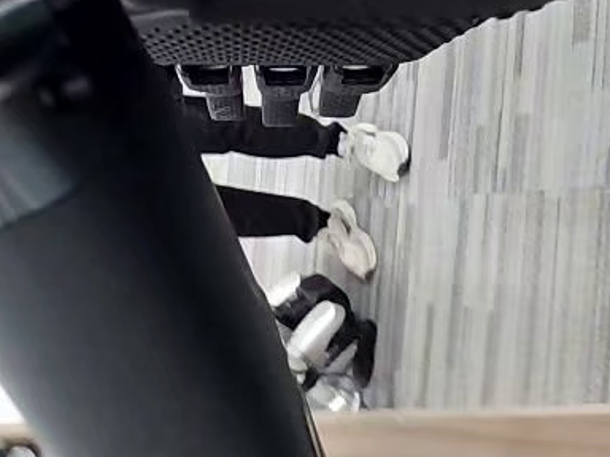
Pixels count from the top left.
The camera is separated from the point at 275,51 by 80 mm.
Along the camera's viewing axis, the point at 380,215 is 1311 mm out.
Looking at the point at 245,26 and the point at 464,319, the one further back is the point at 464,319.
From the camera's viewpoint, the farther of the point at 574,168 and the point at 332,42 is the point at 574,168.
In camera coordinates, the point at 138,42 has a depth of 50 mm.
